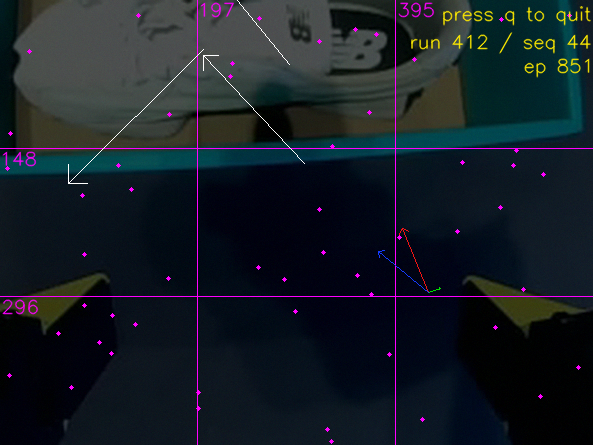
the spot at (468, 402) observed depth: 414 mm
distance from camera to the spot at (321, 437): 396 mm
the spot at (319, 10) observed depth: 235 mm
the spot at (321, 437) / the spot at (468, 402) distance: 137 mm
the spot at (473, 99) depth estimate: 350 mm
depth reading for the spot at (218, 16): 243 mm
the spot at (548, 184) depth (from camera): 393 mm
